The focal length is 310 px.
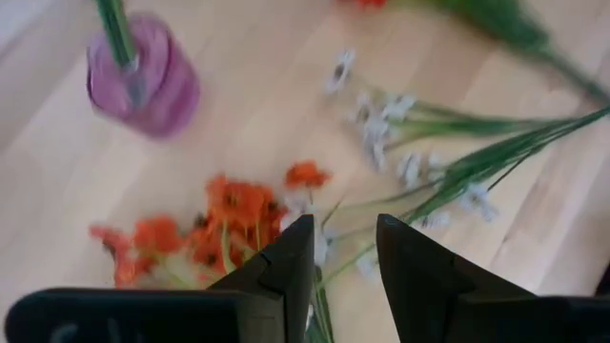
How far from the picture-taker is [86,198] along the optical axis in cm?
23.7

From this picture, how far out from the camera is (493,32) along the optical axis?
282 millimetres

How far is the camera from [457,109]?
279mm

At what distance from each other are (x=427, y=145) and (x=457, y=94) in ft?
0.192

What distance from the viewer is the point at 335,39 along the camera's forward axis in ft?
0.900

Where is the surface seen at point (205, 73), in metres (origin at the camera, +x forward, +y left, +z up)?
(0.259, 0.086, 0.085)

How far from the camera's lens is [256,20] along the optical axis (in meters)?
0.269

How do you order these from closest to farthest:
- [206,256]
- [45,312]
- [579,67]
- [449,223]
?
[45,312]
[206,256]
[449,223]
[579,67]

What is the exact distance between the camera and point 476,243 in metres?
0.266

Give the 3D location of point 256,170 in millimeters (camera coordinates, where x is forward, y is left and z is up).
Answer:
(254, 42, 4)

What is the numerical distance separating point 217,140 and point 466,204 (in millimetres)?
218

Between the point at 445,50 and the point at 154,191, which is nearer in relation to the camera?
the point at 154,191

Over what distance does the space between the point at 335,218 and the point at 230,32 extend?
0.599 ft

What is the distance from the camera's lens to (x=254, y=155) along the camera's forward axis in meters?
0.255

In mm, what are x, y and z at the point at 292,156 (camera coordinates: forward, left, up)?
(258, 13, 15)

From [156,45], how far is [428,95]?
220mm

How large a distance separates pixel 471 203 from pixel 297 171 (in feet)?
0.503

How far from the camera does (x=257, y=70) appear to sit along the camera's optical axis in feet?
0.865

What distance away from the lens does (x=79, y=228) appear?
0.768 ft

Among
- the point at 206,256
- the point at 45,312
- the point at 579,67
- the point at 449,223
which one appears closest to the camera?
the point at 45,312

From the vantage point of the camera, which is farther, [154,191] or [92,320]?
[154,191]

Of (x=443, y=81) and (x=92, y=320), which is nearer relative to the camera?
(x=92, y=320)
